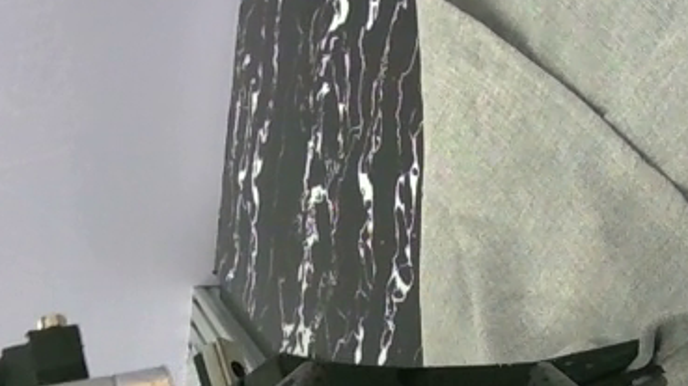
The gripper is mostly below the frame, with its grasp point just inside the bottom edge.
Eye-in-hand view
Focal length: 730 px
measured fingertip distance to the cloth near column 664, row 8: 0.197 m
